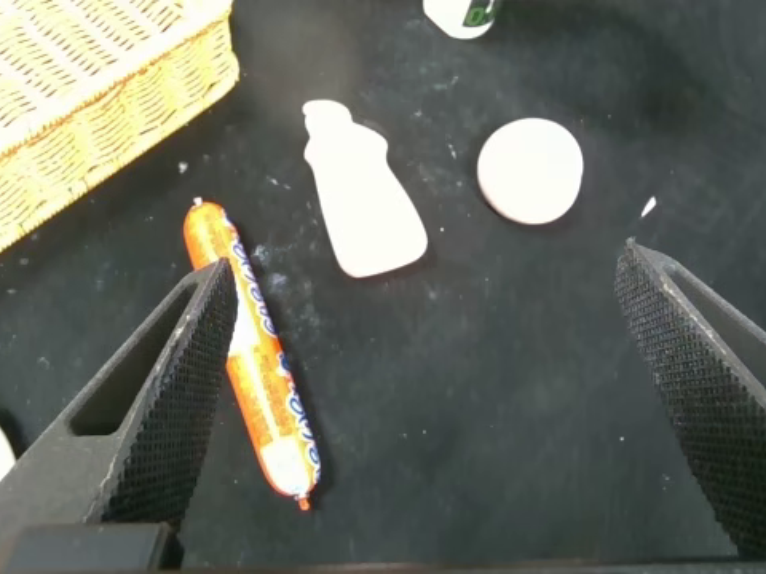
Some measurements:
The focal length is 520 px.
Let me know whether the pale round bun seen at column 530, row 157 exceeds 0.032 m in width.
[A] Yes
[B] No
[A]
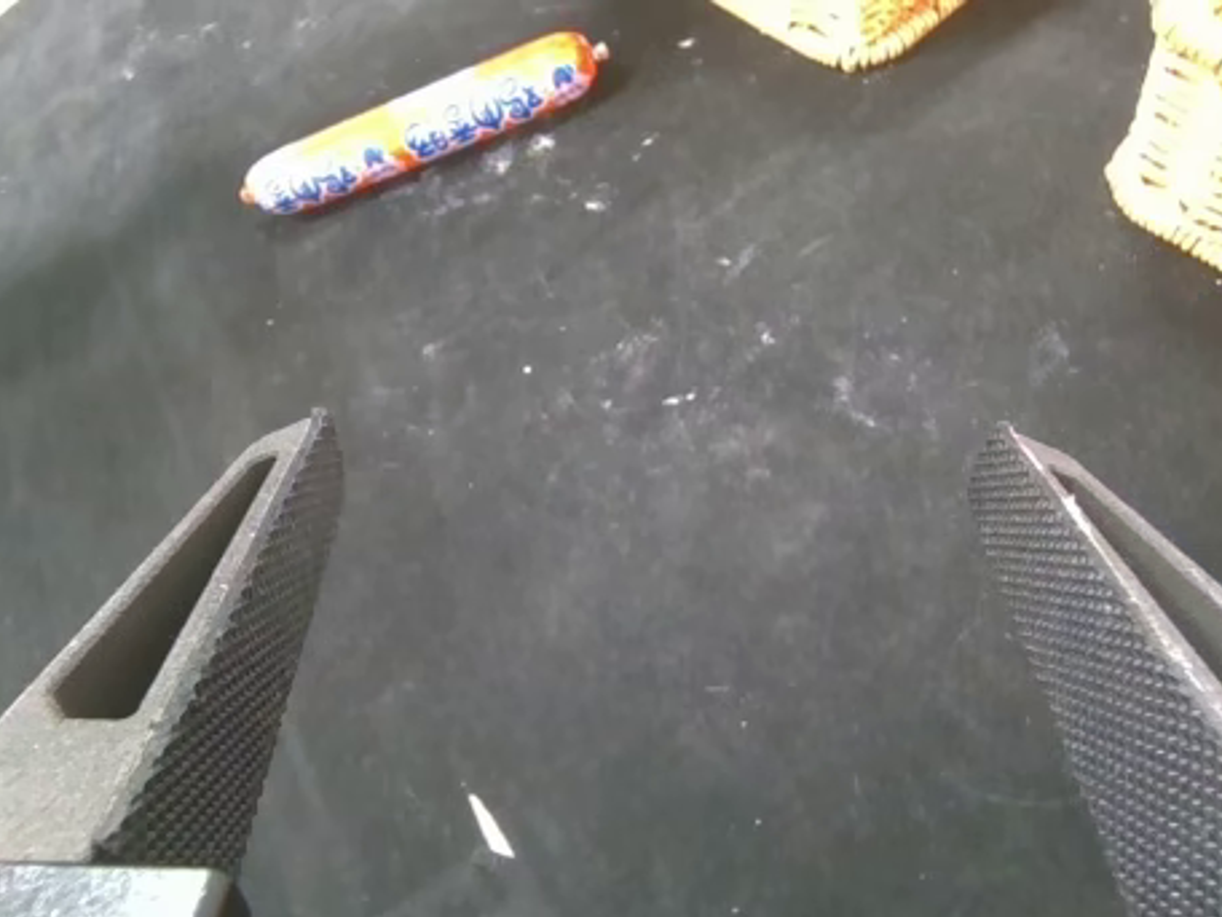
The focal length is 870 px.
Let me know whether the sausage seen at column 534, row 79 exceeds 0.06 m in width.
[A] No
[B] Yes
[A]
